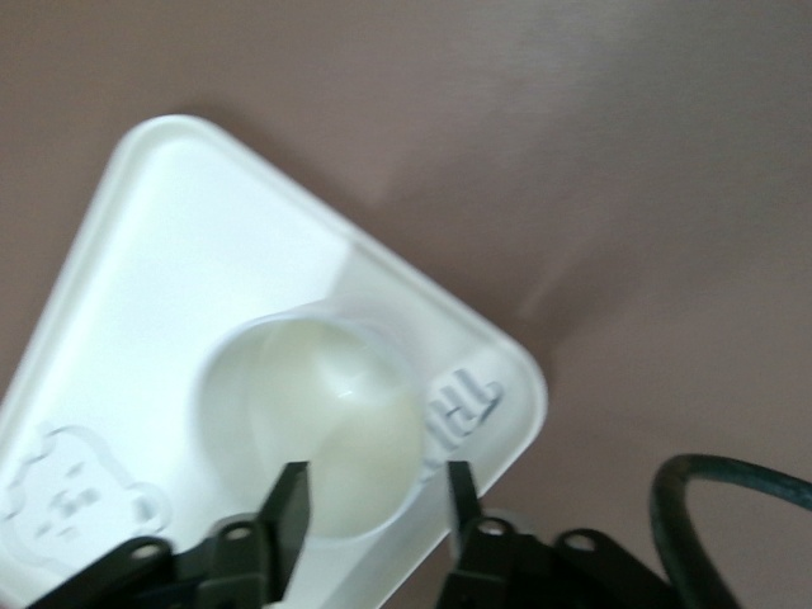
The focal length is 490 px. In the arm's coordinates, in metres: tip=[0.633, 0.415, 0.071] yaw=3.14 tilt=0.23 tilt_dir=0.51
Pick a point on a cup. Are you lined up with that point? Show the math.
Cup: pixel (314, 383)
Going straight down, the gripper lands at: (408, 412)
Error right in the image ≈ -0.041 m
Error up in the image ≈ 0.013 m
Image right, in the arm's axes = (cos(yaw), sin(yaw)) = (cos(3.14), sin(3.14)) = (-1.000, 0.002)
Image up, in the arm's axes = (-sin(yaw), cos(yaw)) = (-0.002, -1.000)
Move = error right * image right + error up * image up = -0.041 * (-1.000, 0.002) + 0.013 * (-0.002, -1.000) = (0.041, -0.013) m
Goal = tip + move = (0.633, 0.415) + (0.041, -0.013) = (0.674, 0.402) m
Distance to move = sqrt(0.041^2 + (-0.013)^2) = 0.043 m
Lined up (within 0.02 m)? 0.043 >= 0.02, so no
